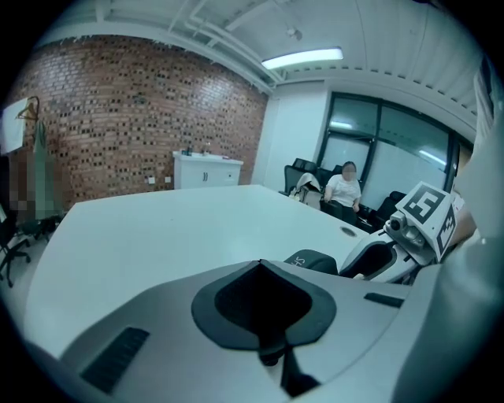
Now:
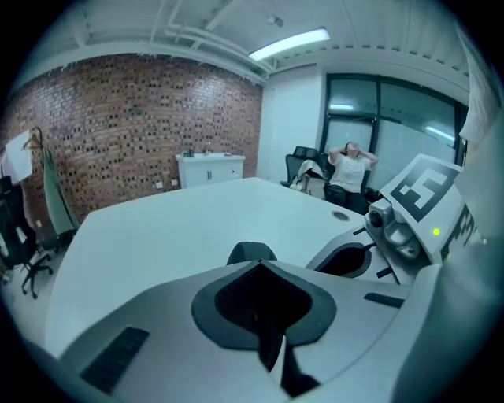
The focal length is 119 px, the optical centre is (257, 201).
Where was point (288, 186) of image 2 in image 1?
[288, 196]
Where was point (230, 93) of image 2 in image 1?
[236, 97]
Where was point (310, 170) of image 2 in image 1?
[309, 183]
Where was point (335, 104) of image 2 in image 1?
[336, 121]
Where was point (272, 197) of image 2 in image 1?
[282, 208]
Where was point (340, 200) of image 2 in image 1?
[337, 215]
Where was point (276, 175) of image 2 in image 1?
[272, 185]
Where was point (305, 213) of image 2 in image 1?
[317, 227]
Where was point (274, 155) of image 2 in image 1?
[271, 164]
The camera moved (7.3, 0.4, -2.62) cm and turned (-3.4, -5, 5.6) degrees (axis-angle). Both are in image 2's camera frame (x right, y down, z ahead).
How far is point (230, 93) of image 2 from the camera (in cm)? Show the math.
Same point in image 1: (236, 97)
Lens distortion: too large to triangulate
Estimated depth ~ 173.1 cm
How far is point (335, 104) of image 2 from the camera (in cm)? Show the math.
Same point in image 1: (336, 121)
Lens distortion: too large to triangulate
Estimated depth ~ 157.0 cm
